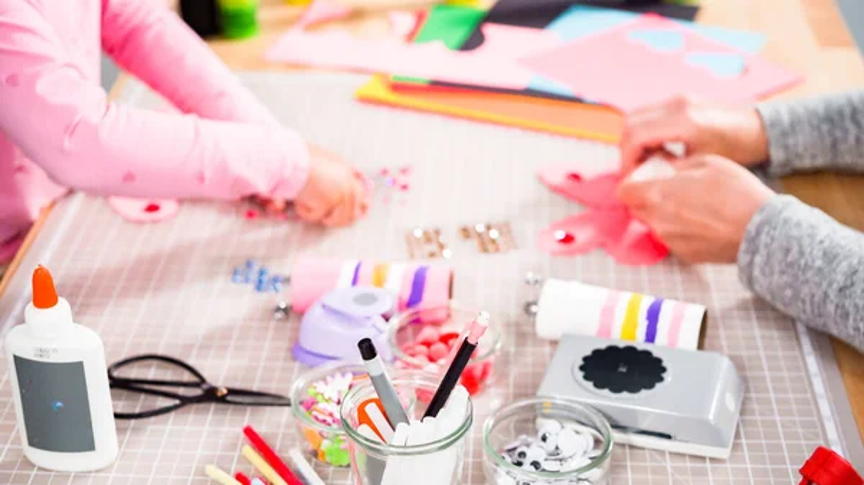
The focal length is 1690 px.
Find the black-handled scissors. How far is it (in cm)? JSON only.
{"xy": [183, 399], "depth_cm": 123.6}
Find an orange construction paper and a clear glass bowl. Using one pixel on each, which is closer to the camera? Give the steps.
Orange construction paper: pixel (503, 111), depth ~ 164.6 cm
Clear glass bowl: pixel (451, 327), depth ~ 130.4 cm
Depths: 130.4 < 164.6
Closer: clear glass bowl
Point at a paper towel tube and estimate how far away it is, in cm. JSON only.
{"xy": [617, 315], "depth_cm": 128.4}
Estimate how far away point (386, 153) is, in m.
1.578
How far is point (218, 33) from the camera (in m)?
1.815
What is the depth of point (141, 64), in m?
1.545
